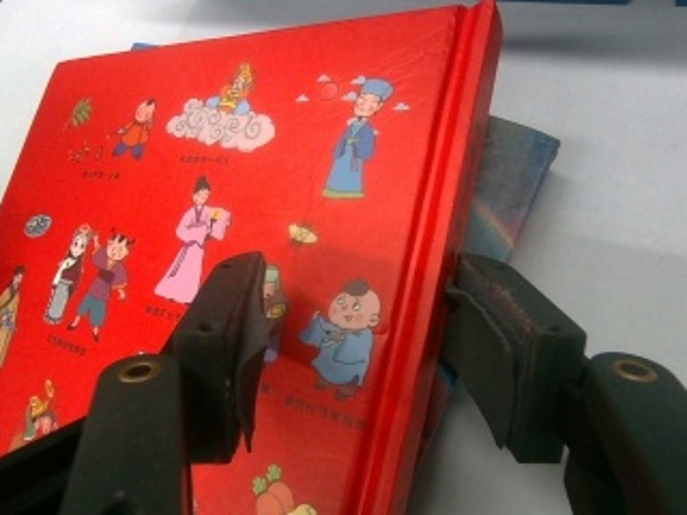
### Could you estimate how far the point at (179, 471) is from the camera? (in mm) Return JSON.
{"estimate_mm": 48}

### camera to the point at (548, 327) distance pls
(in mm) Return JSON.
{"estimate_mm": 69}

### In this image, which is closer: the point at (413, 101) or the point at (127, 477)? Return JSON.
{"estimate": "point at (127, 477)"}

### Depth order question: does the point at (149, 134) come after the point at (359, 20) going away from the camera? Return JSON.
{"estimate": true}

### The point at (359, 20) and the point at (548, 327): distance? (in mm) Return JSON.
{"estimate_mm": 94}

